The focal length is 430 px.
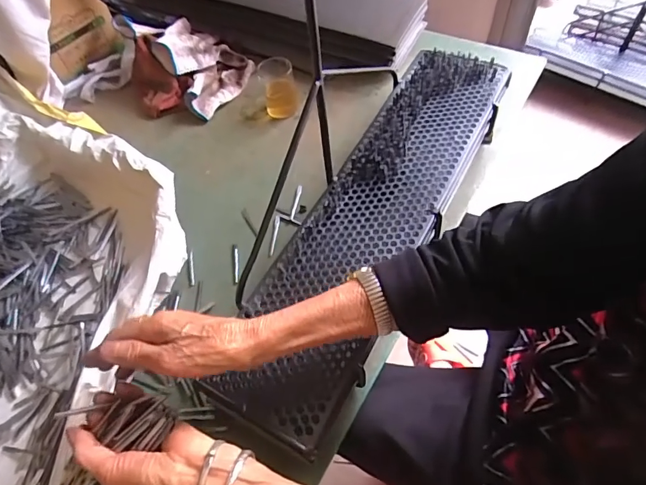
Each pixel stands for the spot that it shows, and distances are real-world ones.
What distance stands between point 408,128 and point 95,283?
0.481 meters

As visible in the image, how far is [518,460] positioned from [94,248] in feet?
1.978

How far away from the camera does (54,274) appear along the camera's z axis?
0.612 m

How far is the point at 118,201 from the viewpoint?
663 millimetres

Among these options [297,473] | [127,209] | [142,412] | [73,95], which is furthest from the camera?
[73,95]

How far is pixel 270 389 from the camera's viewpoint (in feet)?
1.416

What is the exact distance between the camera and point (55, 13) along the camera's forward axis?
0.766 m

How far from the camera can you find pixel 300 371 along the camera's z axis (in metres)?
0.439

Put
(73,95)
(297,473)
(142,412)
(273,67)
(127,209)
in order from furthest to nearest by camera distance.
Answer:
(73,95), (273,67), (127,209), (297,473), (142,412)

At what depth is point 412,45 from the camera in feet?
2.508

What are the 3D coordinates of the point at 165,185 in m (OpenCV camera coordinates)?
(-0.216, -0.078, 0.596)

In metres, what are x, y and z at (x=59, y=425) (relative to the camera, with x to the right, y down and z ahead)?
(-0.296, 0.205, 0.487)

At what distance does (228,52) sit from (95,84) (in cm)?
27.1

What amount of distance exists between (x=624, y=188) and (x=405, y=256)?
169 mm

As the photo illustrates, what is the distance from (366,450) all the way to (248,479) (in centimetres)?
21.6

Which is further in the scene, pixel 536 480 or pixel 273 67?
pixel 273 67

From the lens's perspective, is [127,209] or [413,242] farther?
[127,209]

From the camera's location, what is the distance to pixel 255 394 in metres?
0.428

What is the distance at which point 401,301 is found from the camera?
38.5 cm

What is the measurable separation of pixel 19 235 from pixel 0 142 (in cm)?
17.4

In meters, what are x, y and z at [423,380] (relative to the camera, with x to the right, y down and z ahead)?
(0.130, 0.178, 0.561)

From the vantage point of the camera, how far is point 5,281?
0.599m

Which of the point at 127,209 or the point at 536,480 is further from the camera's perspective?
the point at 127,209
